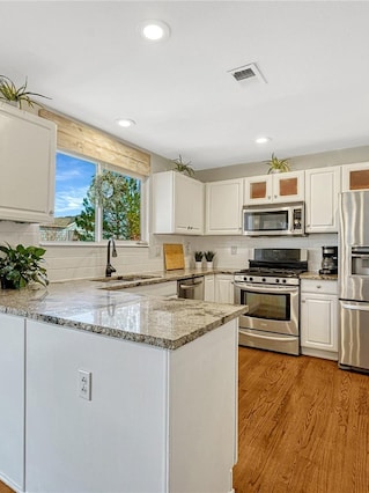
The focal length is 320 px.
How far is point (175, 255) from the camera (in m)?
4.492
